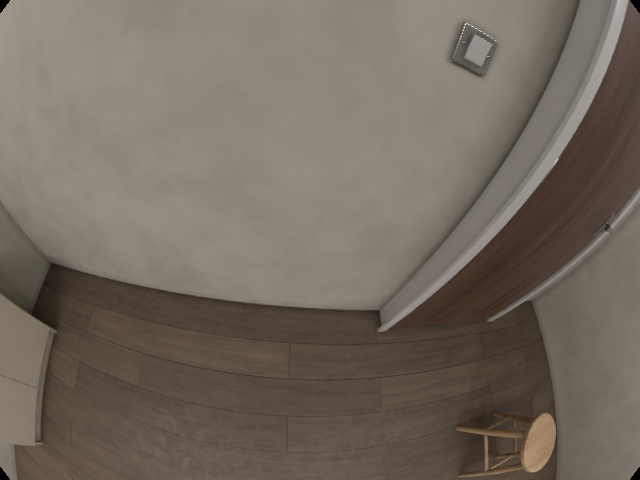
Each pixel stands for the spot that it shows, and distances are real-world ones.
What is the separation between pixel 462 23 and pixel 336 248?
0.698m

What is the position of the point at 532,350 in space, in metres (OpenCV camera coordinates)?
(1.616, 0.840, 1.134)

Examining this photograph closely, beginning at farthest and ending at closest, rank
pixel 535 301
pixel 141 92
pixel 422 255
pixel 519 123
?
pixel 535 301 > pixel 422 255 > pixel 519 123 > pixel 141 92

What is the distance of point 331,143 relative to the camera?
0.466 metres

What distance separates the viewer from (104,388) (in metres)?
0.665

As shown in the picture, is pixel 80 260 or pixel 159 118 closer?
pixel 159 118

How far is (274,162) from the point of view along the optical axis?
502 mm

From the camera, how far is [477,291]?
2.768 feet

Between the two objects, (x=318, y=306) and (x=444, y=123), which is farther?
(x=318, y=306)

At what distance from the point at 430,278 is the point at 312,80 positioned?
74.0cm

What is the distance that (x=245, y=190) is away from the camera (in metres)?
0.565

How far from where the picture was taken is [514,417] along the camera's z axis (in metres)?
0.684

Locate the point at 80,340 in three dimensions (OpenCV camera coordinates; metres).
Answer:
(-1.365, 0.573, 0.754)

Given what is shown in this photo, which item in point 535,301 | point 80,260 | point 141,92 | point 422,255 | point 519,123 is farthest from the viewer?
point 535,301

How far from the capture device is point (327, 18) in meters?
0.263

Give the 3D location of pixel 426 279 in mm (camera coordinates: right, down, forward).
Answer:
(401, 149, 820)

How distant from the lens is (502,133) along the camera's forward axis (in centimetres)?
40.2

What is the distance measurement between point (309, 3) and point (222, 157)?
1.211 ft

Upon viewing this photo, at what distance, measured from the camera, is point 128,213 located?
0.608m

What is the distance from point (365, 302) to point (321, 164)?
820 millimetres

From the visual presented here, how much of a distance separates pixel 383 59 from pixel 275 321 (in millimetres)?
1119

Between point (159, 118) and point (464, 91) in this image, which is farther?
point (159, 118)

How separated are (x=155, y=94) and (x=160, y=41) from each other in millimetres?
117
